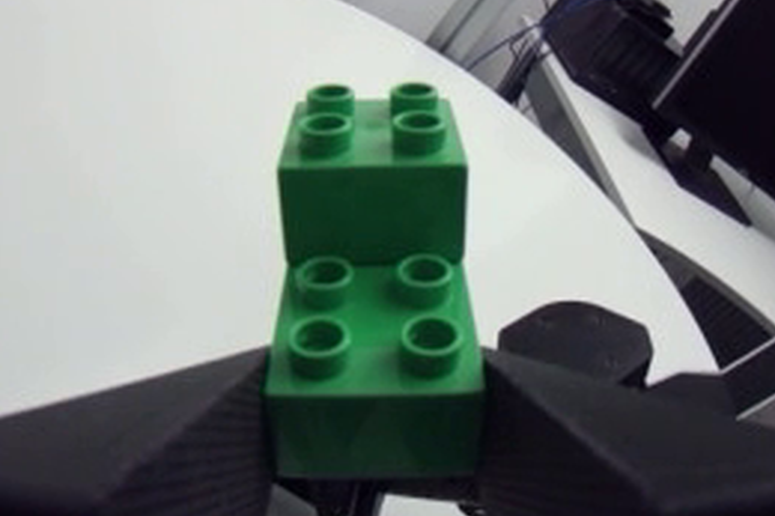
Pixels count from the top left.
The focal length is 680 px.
Query: Estimate how far from the lens the green brick at pixel [374, 168] is.
[A] 6 centimetres
[B] 11 centimetres
Result: B
Query: need width of the green brick at pixel [374, 168]
[A] 5 centimetres
[B] 3 centimetres
[C] 9 centimetres
Result: B
